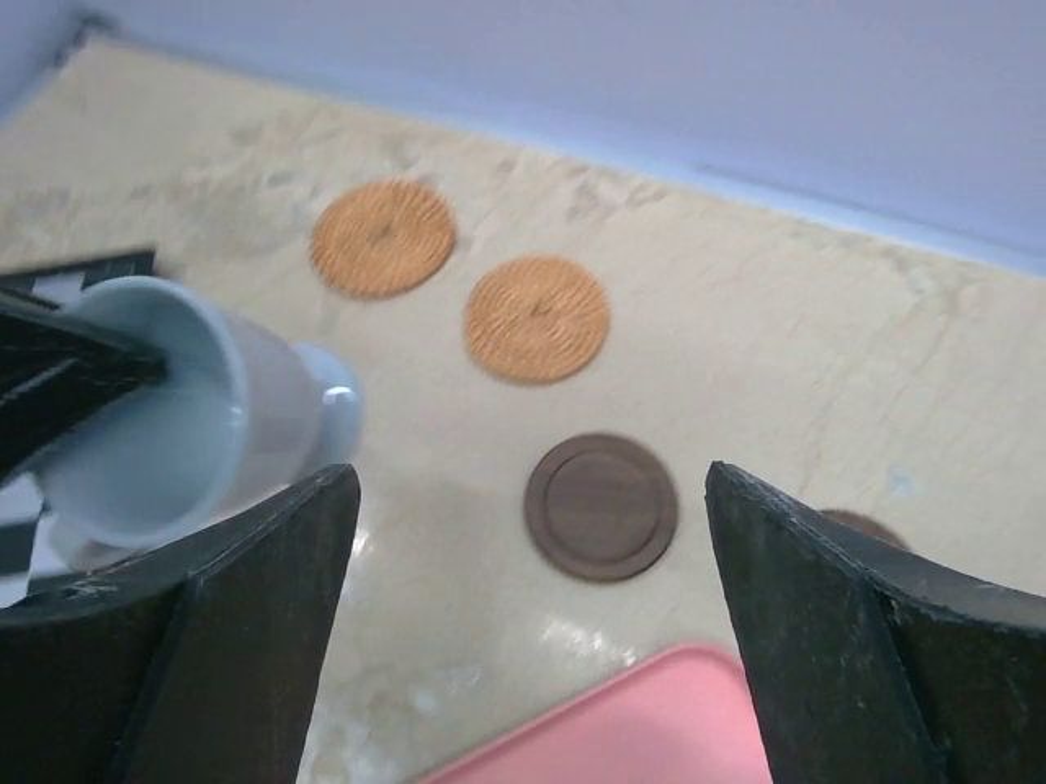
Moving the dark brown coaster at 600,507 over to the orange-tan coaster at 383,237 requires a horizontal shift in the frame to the left.
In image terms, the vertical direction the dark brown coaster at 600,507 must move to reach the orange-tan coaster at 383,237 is up.
